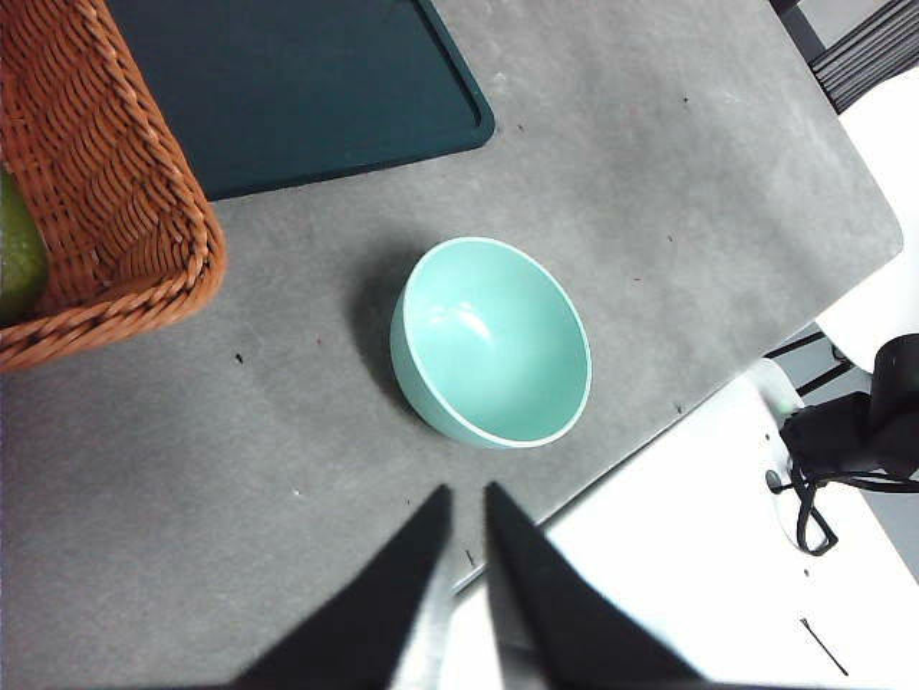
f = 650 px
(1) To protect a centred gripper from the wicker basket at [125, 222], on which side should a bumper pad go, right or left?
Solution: Left
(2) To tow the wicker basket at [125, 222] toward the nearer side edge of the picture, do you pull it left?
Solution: Yes
